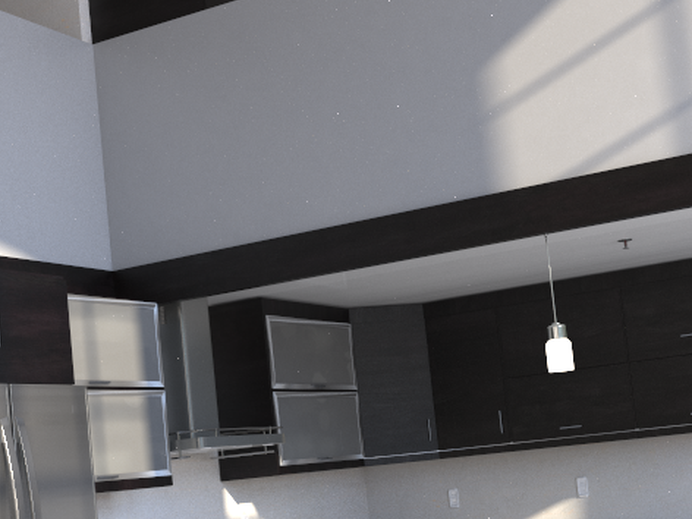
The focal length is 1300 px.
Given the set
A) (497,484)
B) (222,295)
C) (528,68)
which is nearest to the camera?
(528,68)

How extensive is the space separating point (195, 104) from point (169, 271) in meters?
0.77

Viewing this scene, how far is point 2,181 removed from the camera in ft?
18.3

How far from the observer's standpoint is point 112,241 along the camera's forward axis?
20.2 ft

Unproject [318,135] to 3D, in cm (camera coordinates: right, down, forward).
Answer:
(-12, -53, 566)

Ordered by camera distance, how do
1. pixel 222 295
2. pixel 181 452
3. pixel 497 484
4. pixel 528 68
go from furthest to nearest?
pixel 497 484
pixel 222 295
pixel 181 452
pixel 528 68

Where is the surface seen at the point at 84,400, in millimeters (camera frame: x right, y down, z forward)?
(-964, 522, 4778)

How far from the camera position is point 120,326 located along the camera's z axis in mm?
5566

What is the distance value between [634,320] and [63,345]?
3347 mm

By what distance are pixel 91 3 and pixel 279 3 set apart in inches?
43.6

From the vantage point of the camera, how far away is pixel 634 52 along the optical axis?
16.5 feet

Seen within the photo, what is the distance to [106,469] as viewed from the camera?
17.4ft

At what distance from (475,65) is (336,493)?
3.23 m

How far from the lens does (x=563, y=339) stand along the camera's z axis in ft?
16.8

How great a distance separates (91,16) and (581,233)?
8.47 ft

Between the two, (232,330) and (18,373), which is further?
(232,330)

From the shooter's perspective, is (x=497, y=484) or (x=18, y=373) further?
(x=497, y=484)

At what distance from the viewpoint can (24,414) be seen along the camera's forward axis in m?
4.47

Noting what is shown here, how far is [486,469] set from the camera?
7.62 m

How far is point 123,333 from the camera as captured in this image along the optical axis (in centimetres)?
557

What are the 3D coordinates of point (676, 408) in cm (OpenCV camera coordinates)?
(174, 78, 678)

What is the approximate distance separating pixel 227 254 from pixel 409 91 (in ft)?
3.57

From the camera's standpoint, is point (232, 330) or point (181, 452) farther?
point (232, 330)
